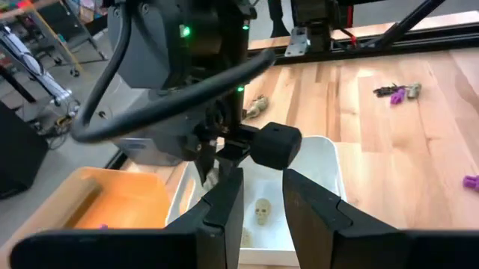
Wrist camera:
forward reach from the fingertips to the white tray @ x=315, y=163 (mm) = 201
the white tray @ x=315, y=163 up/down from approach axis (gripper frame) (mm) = down 91
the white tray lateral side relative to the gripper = right
